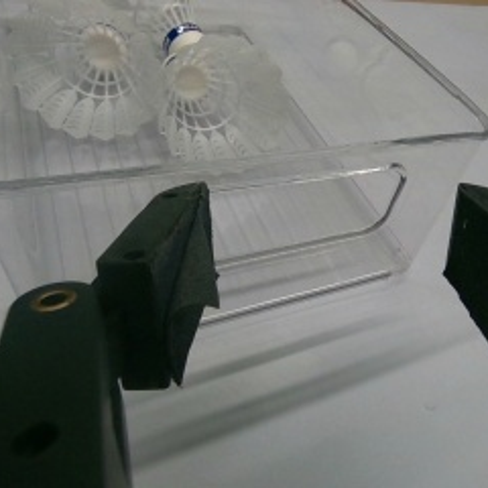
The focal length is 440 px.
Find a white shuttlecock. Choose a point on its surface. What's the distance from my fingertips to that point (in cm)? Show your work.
Where the fingertips would meet: at (331, 225), depth ≈ 10.8 cm
White shuttlecock: at (76, 51), depth ≈ 22.8 cm
Forward = object depth - fingertip depth = 22.8 - 10.8 = 12.0 cm
Right of the fingertips ≈ -12.7 cm
Down from the fingertips ≈ -9.6 cm
Total distance = √(forward² + right² + down²) = √(12.0² + (-12.7)² + (-9.6)²) = 19.9 cm
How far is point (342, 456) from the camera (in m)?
0.142
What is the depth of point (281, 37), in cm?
35.2
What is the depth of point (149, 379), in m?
0.080
